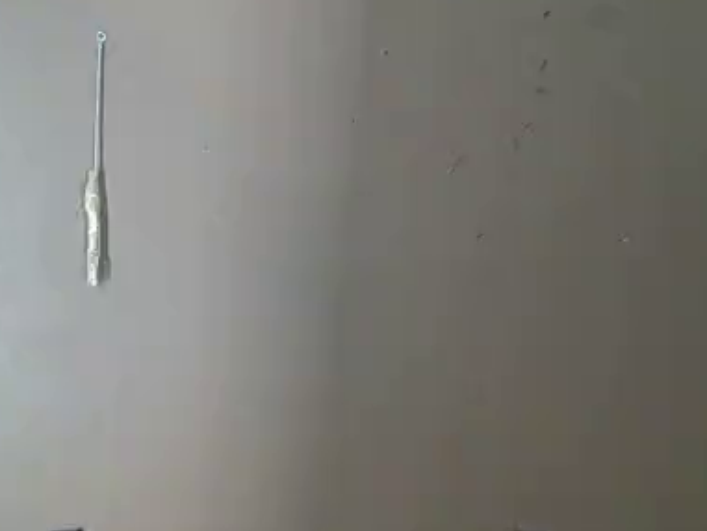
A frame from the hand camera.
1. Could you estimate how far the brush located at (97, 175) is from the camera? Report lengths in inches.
22.2 in.
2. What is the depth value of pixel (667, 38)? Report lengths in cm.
53.8 cm.
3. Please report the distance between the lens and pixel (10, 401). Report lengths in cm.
59.1 cm.
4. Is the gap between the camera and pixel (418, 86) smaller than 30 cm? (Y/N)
N.
